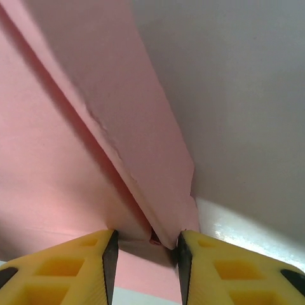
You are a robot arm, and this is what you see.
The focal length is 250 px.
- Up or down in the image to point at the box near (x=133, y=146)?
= up
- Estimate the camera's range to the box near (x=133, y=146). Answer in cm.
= 7.2
